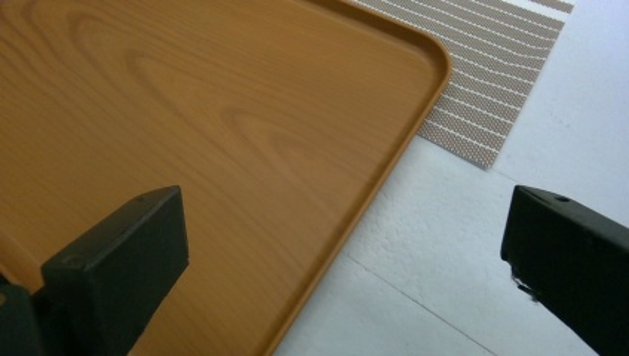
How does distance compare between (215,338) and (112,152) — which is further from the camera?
(112,152)

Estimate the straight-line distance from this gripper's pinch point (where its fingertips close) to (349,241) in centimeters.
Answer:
7.1

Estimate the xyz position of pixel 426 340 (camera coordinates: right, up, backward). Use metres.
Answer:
(0.054, -0.078, -0.154)

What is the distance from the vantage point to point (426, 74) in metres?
0.220

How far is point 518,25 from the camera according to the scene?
0.795 feet

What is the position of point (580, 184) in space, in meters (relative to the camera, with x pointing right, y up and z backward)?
(0.155, -0.004, -0.186)

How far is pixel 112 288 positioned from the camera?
0.060 meters

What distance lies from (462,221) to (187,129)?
17.6 centimetres

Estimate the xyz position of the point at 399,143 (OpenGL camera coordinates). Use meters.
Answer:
(0.053, 0.021, -0.198)

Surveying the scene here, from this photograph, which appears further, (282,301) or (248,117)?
(248,117)

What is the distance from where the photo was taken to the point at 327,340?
0.512 feet

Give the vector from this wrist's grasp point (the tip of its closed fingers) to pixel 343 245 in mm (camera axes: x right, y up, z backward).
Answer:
(7, -30, -63)

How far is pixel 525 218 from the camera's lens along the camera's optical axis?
0.276ft

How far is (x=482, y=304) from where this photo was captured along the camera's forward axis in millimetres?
160

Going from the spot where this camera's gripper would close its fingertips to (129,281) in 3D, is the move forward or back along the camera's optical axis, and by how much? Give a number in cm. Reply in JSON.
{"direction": "back", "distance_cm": 4.7}

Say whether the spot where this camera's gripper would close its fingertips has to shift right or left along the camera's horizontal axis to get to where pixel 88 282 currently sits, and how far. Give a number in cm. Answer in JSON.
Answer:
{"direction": "left", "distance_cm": 4.8}

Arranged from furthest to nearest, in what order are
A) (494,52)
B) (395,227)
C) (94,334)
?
(494,52) > (395,227) > (94,334)

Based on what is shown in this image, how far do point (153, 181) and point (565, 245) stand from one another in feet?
0.644

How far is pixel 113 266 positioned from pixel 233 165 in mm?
138

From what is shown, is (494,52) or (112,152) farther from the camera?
(494,52)

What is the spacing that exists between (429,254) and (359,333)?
0.179 feet

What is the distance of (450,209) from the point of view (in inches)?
7.17

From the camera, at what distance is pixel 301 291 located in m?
0.161

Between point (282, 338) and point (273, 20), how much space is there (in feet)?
0.732

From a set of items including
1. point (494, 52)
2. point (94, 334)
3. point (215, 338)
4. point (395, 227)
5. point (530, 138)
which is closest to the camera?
point (94, 334)

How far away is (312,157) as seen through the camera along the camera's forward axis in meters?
0.196

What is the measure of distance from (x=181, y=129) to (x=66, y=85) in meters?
0.102
